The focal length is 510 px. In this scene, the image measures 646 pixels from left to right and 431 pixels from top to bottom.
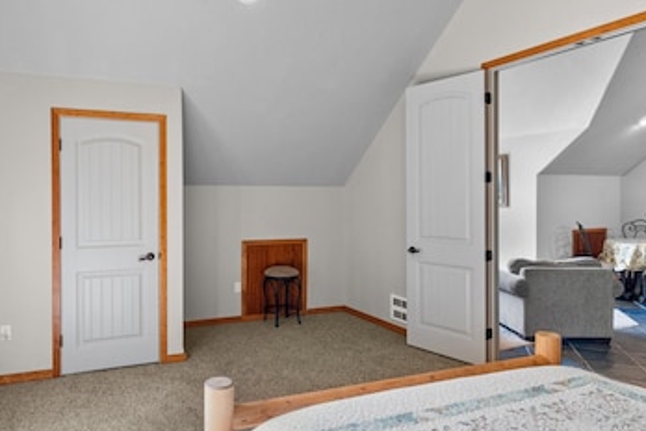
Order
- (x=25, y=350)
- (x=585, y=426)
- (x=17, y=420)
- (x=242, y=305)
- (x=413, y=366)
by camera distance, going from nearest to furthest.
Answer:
(x=585, y=426) < (x=17, y=420) < (x=25, y=350) < (x=413, y=366) < (x=242, y=305)

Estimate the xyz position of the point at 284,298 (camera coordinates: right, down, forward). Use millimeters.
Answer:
(-442, 885, 5475)

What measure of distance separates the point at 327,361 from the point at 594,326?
2.34 metres

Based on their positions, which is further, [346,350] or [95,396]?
[346,350]

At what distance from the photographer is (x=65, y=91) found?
3.53 m

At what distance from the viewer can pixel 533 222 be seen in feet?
24.5

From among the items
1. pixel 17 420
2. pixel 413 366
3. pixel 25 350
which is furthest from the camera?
pixel 413 366

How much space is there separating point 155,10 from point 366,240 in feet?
10.3

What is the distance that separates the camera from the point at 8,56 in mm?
3254

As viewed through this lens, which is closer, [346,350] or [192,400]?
[192,400]

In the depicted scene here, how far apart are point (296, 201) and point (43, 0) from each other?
3141 mm

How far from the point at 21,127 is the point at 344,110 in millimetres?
2722

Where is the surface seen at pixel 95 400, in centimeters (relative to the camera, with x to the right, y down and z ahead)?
(-151, 122, 320)

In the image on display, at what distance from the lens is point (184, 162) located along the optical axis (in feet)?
15.2

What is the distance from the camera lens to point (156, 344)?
3961 millimetres

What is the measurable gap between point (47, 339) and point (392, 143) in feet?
11.4

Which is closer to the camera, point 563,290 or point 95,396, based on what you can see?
point 95,396

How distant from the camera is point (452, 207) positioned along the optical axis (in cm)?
415

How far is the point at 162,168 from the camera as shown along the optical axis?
12.9 ft

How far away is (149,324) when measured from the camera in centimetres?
394

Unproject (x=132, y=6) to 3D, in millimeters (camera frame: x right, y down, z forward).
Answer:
(-1300, -1418, 3260)

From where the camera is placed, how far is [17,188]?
338 centimetres

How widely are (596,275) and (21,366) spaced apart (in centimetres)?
469
